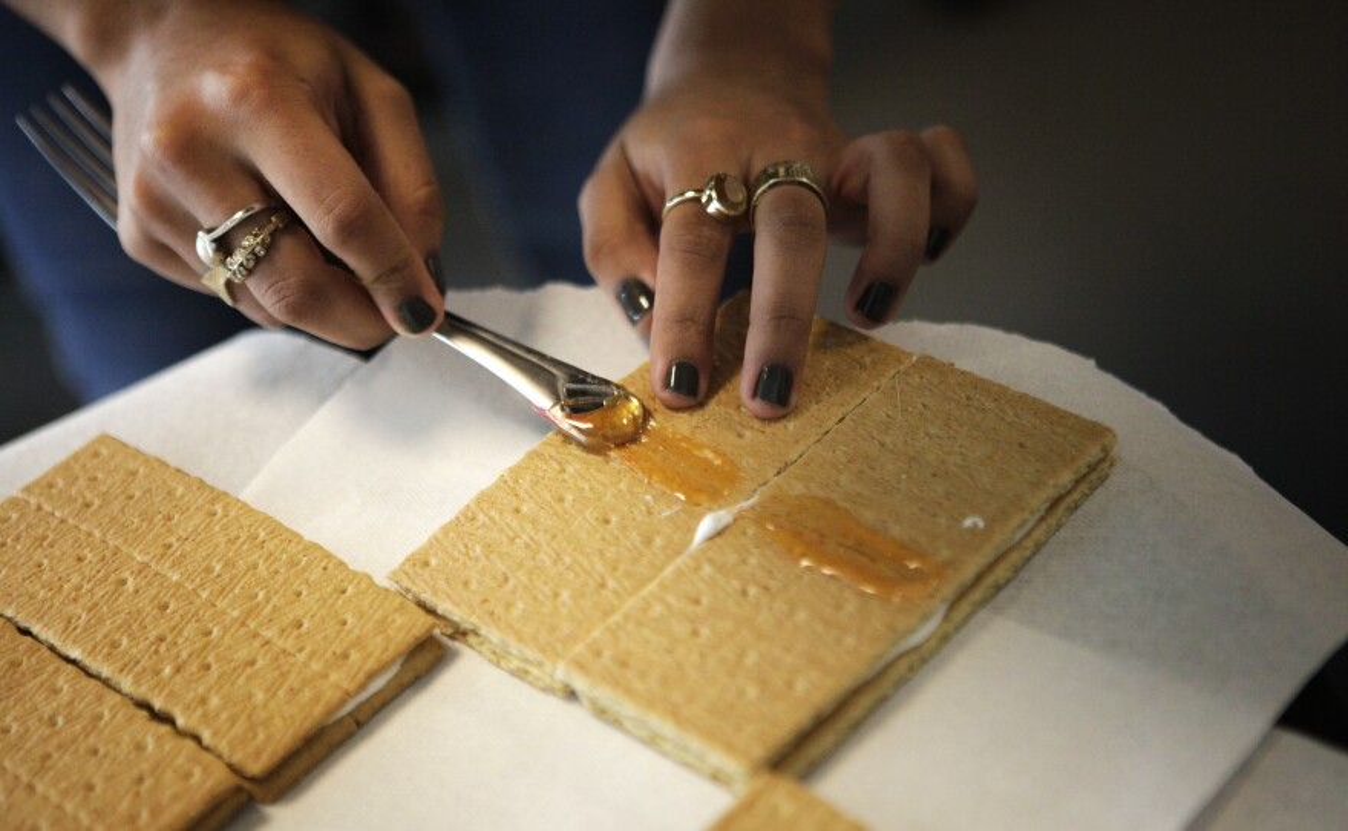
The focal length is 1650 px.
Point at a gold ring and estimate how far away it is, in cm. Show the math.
Pixel: (714, 198)
Endpoints: (665, 203), (748, 195)
Size in pixels = sqrt((748 - 665)^2 + (203 - 195)^2) = 83 px
Real size: about 2.0 cm
Depth = focal length * real size / size in pixels = 1650 * 2.0 / 83 = 39.8 cm
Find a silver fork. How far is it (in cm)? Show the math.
Pixel: (484, 347)
Endpoints: (16, 117), (641, 430)
Size in pixels = sqrt((641 - 16)^2 + (430 - 117)^2) = 699 px
Real size: about 16.9 cm
Depth = focal length * real size / size in pixels = 1650 * 16.9 / 699 = 39.9 cm
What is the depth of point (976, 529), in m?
0.347
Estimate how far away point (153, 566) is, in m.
0.368
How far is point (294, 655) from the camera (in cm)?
34.6
